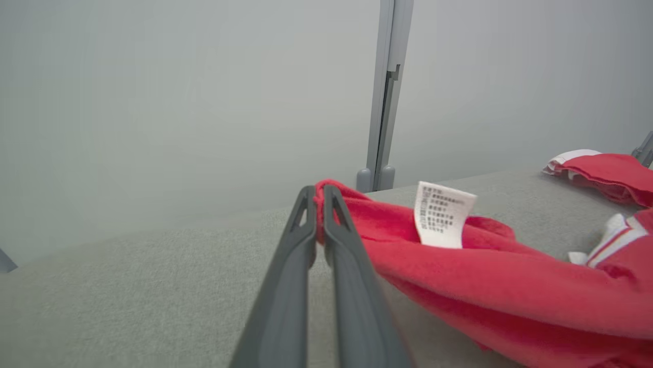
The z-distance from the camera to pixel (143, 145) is 20in.
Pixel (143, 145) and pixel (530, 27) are 35in apart.
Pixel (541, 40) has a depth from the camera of 22in.
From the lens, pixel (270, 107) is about 21in away.
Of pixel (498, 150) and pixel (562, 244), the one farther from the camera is pixel (498, 150).
